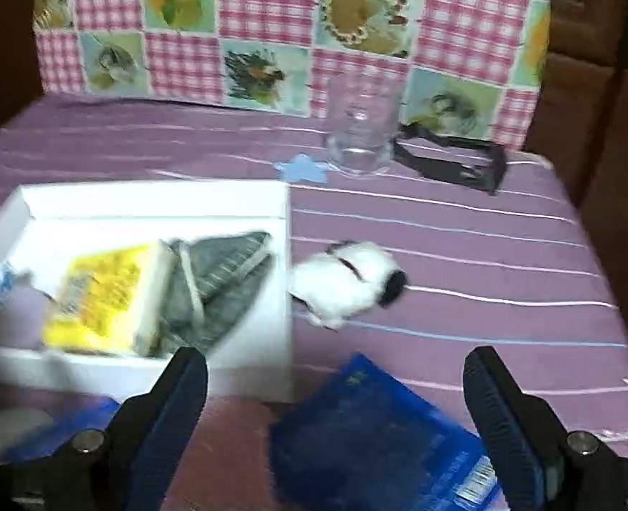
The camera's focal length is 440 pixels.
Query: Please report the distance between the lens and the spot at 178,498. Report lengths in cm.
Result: 14.8 cm
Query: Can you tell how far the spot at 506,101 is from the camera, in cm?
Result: 49.6 cm
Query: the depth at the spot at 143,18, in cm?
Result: 51.2 cm
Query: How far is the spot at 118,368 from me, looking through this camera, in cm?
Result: 22.3 cm
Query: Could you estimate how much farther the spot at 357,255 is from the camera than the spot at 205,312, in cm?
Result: 4.7 cm
